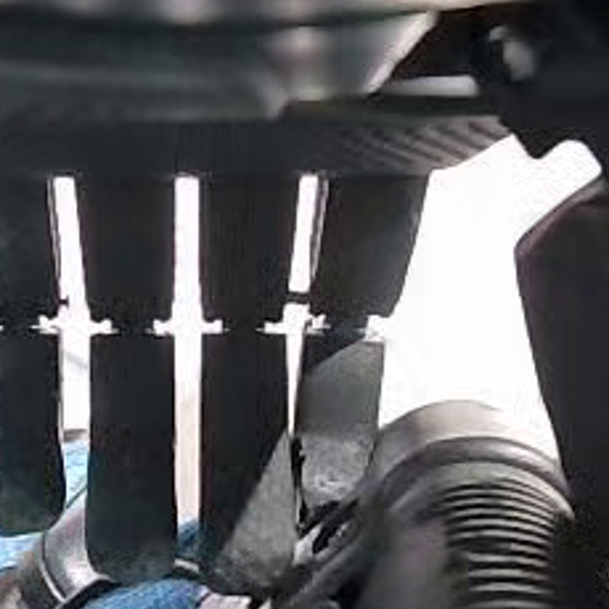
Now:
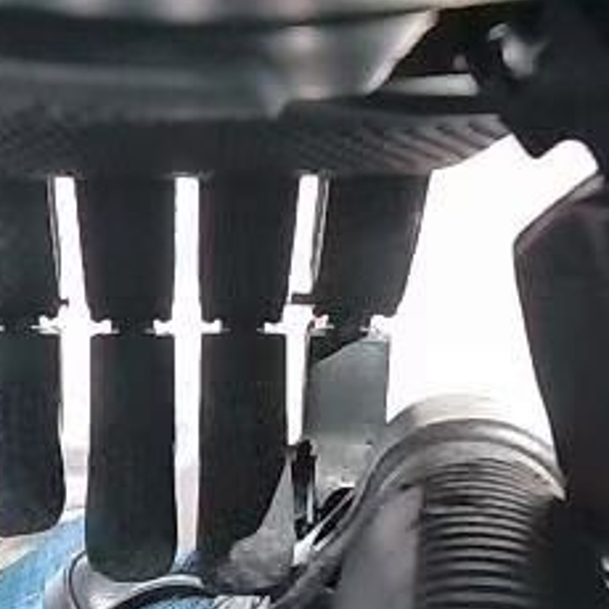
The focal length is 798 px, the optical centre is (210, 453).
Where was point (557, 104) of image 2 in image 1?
on the gripper
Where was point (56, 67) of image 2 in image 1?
on the gripper
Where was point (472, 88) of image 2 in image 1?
on the gripper
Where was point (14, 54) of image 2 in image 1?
on the gripper
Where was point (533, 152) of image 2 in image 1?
on the gripper
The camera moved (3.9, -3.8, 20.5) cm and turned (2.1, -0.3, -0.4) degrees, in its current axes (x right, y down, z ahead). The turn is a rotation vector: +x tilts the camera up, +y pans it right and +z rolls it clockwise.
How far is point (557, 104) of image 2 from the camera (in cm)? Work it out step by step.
Same point in image 1: it moves with the camera, so can't triangulate
Depth by eye ≈ 6.4 cm
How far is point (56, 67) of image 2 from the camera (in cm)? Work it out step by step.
Same point in image 1: it moves with the camera, so can't triangulate
Depth by eye ≈ 6.4 cm
